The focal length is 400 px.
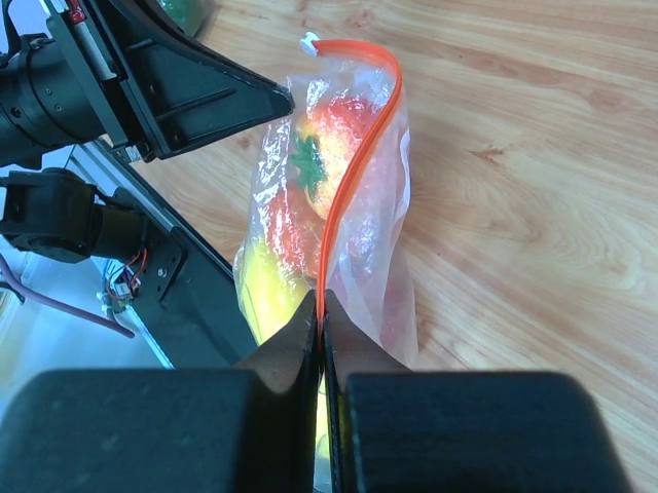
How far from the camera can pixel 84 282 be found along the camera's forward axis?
58.0 centimetres

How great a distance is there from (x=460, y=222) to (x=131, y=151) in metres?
0.220

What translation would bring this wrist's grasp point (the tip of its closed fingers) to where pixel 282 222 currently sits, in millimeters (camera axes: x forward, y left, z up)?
(77, 23, 33)

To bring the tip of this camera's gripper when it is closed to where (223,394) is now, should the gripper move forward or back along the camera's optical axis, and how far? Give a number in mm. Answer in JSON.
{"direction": "back", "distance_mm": 116}

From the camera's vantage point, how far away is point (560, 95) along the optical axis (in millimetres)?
264

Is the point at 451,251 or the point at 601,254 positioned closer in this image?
the point at 601,254

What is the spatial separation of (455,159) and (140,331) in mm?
404

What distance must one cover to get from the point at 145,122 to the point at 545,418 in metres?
0.242

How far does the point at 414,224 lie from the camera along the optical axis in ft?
1.008

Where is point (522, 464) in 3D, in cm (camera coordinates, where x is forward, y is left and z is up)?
(2.9, -1.5, -1.6)

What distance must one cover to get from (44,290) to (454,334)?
2.200 ft

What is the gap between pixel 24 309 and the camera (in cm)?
68.5

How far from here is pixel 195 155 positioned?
486mm

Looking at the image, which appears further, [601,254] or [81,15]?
[601,254]

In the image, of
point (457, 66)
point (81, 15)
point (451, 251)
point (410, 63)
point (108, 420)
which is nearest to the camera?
point (108, 420)

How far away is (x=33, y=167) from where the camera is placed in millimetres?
270

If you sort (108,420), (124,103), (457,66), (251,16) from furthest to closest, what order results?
(251,16), (457,66), (124,103), (108,420)

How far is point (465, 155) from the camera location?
11.58 inches

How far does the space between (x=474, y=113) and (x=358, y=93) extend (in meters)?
0.114

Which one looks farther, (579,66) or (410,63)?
(410,63)

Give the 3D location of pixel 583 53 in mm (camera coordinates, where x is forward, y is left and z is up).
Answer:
(261, -172, 127)

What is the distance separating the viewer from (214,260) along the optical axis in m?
0.430

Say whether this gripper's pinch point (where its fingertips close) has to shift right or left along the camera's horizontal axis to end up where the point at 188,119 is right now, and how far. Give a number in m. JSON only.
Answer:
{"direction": "left", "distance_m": 0.078}

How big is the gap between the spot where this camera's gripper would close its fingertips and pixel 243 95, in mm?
140

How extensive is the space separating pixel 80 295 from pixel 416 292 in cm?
51.6

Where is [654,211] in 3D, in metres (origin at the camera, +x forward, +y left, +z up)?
(0.225, -0.189, 0.019)

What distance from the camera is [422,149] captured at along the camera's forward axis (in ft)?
1.035
